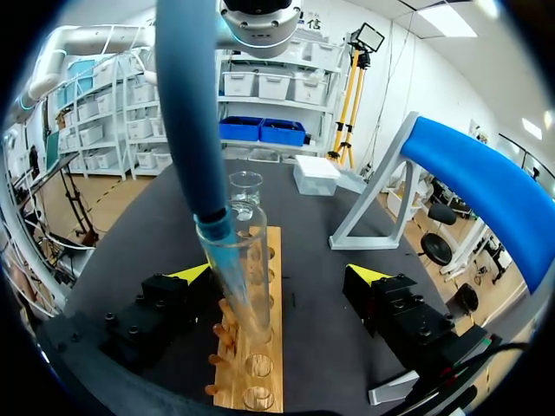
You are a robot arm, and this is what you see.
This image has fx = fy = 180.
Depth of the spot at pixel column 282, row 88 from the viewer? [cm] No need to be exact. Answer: ~137 cm
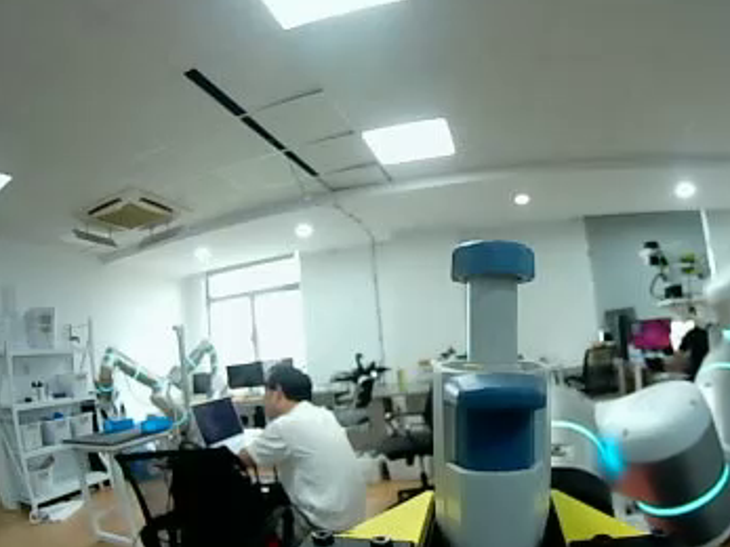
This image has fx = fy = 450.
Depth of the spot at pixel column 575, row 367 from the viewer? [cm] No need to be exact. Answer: ~466 cm
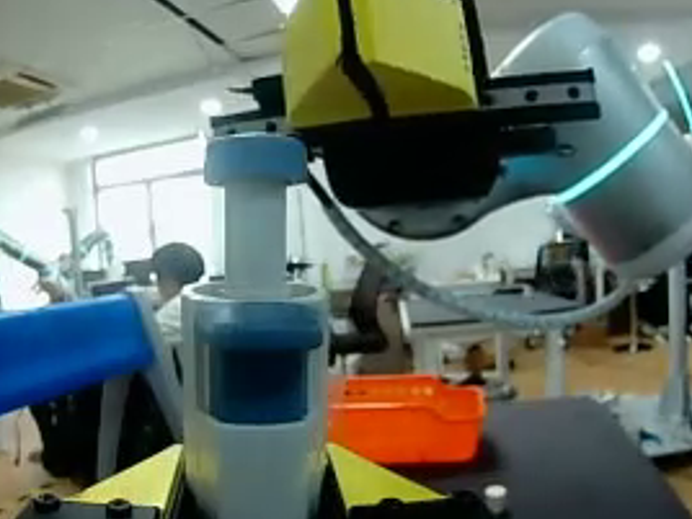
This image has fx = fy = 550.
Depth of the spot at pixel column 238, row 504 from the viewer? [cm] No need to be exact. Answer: ~8 cm
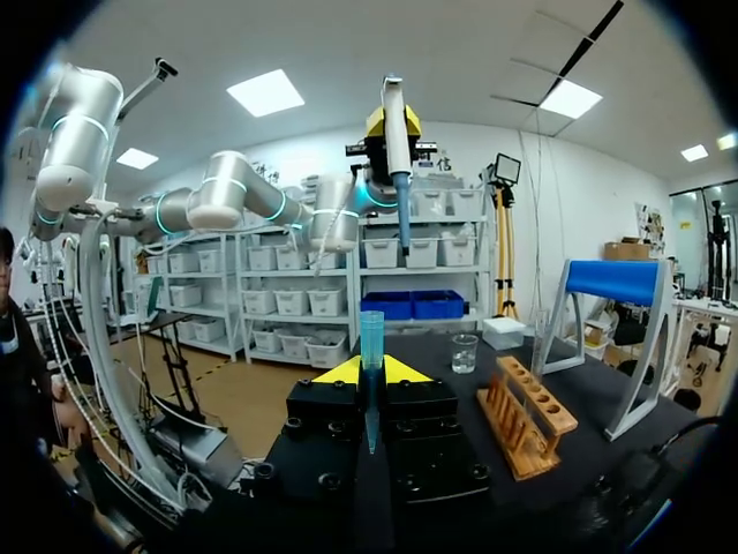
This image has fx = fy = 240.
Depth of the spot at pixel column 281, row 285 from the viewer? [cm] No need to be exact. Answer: ~255 cm
